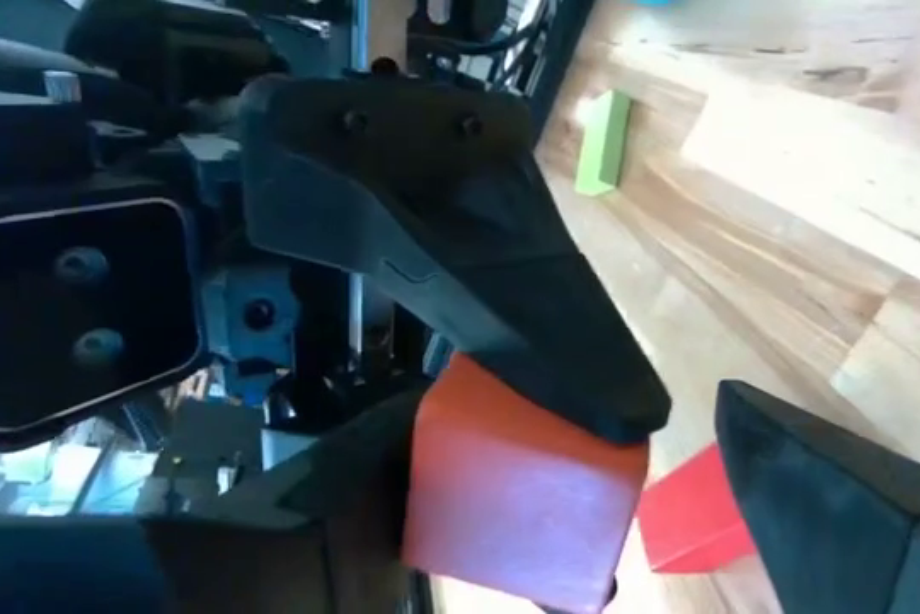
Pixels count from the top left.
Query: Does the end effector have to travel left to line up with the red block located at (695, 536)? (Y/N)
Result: N.
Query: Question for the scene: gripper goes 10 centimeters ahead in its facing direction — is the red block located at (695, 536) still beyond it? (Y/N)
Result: N.
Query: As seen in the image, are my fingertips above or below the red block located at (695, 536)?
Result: In the image, the fingertips are above the red block located at (695, 536).
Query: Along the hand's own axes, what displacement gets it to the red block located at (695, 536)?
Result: The TCP reaches the red block located at (695, 536) after a tool-frame translation of 0.045 meters right, 0.081 meters down and 0.055 meters forward.
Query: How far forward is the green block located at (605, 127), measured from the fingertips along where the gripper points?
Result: 0.263 meters forward.
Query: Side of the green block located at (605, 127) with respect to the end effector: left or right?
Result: I'd say right.
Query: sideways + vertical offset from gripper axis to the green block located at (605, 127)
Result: It's 0.032 meters right and 0.046 meters up in the gripper's frame.
